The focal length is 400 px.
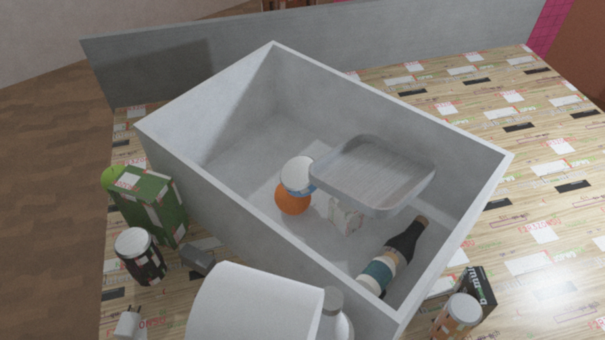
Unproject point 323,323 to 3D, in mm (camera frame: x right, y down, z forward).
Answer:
(25, 187, 485)

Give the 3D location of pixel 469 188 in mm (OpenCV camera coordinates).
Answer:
(346, 38, 824)

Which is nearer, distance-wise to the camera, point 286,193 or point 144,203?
point 144,203

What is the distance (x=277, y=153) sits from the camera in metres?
1.024

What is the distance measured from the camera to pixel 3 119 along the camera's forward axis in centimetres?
237.5

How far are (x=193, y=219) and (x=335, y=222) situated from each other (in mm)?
319

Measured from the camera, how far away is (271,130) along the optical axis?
108.1 centimetres

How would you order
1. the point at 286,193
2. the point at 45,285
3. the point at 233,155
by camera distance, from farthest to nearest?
the point at 45,285
the point at 233,155
the point at 286,193

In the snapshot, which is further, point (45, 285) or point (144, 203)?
point (45, 285)

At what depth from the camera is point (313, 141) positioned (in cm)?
105.3

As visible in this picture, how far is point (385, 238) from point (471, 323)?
275 mm

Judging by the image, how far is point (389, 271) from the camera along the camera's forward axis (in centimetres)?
69.3

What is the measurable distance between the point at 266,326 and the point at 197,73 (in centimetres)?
103.2

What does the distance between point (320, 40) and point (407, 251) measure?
67.5cm

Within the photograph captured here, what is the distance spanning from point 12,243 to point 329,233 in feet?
5.550

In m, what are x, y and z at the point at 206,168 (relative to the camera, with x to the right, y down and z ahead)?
(-0.239, -0.004, 0.990)

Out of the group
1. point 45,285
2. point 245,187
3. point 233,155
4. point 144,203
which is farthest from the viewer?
point 45,285

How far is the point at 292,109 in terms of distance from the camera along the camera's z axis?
1.075 m

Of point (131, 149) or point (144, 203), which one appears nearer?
point (144, 203)

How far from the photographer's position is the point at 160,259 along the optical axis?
76.8 cm

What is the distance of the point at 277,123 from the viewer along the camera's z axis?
3.610ft

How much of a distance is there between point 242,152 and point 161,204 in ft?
1.059

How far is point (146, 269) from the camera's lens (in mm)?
740
